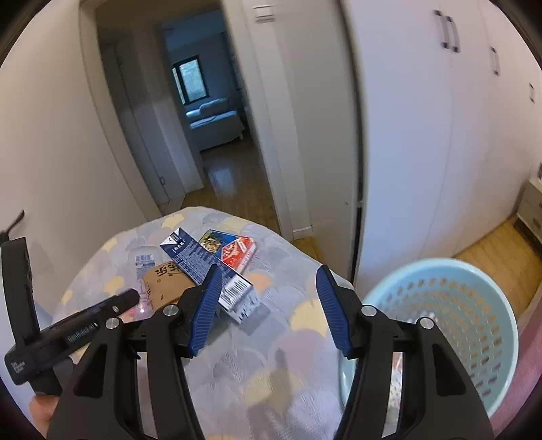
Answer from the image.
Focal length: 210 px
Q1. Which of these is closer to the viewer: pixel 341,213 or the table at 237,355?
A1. the table at 237,355

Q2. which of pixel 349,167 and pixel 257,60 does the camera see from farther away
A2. pixel 257,60

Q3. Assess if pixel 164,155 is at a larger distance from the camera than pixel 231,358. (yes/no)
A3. yes

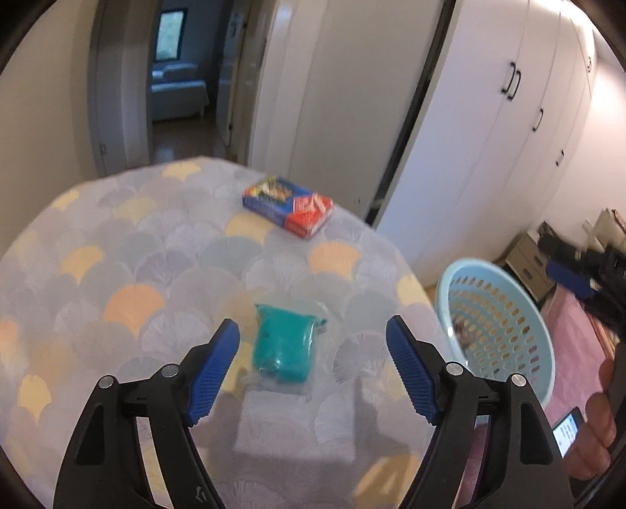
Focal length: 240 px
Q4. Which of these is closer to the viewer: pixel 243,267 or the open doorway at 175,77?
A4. pixel 243,267

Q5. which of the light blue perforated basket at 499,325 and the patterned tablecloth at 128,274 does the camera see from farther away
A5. the light blue perforated basket

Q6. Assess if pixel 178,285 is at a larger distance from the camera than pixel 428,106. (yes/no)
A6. no

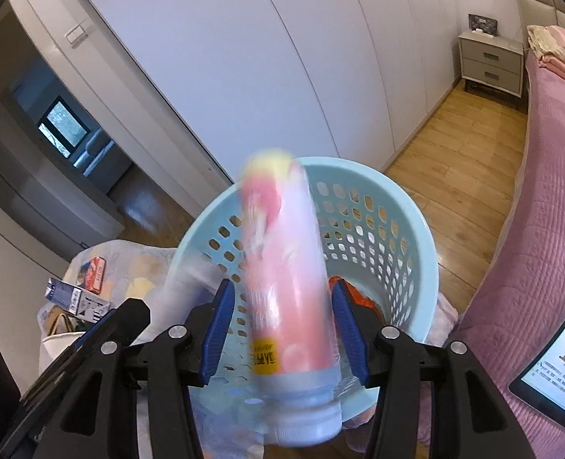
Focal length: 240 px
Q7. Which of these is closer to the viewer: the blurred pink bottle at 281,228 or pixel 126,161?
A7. the blurred pink bottle at 281,228

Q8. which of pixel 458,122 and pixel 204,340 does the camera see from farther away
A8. pixel 458,122

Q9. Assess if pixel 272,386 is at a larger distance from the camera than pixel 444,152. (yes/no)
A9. no

